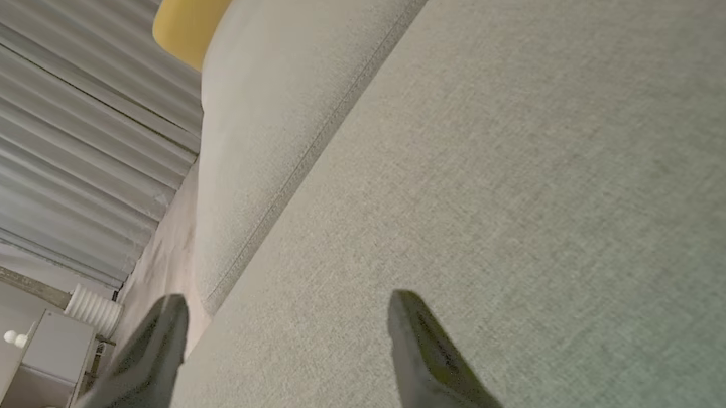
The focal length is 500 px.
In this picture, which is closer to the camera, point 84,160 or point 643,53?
point 643,53

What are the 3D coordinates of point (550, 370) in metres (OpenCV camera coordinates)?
(0.057, 0.051, 0.157)

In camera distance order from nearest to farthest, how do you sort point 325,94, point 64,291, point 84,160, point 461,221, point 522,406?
point 522,406, point 461,221, point 325,94, point 64,291, point 84,160

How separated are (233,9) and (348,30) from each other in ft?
5.984

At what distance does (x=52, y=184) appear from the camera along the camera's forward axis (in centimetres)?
350.9

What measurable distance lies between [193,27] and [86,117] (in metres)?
1.341

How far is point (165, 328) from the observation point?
0.293ft

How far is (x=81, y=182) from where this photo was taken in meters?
3.562

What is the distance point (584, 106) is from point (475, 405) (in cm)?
15.6

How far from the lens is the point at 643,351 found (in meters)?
0.142

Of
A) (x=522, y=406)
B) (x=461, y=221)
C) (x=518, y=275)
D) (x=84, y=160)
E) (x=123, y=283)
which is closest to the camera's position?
(x=522, y=406)

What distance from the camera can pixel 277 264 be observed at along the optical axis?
35.5cm

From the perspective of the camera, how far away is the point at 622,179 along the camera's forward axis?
6.82 inches

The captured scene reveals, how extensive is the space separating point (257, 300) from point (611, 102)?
25.1 centimetres

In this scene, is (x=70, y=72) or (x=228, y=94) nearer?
(x=228, y=94)

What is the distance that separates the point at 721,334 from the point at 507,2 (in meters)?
0.208

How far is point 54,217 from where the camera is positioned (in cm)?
358.6

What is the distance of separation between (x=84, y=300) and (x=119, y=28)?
1878mm

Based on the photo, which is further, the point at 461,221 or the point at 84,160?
the point at 84,160

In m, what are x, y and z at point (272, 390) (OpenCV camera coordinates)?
(-0.049, 0.104, 0.263)

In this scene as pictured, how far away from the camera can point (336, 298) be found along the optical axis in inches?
10.28

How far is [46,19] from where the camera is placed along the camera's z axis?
316.4 centimetres

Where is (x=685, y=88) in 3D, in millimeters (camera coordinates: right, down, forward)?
(99, -35, 174)
